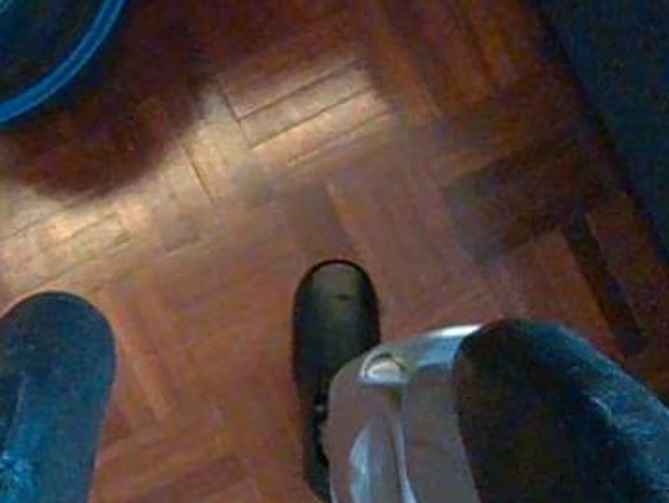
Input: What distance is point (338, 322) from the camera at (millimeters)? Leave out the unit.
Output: 619
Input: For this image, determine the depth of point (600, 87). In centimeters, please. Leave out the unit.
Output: 62.7
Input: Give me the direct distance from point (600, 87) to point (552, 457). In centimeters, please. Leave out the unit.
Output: 59.0
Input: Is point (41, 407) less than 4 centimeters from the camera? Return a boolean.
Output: false
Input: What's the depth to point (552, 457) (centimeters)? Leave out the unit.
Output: 8.1
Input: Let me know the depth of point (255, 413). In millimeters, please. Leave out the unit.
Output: 635
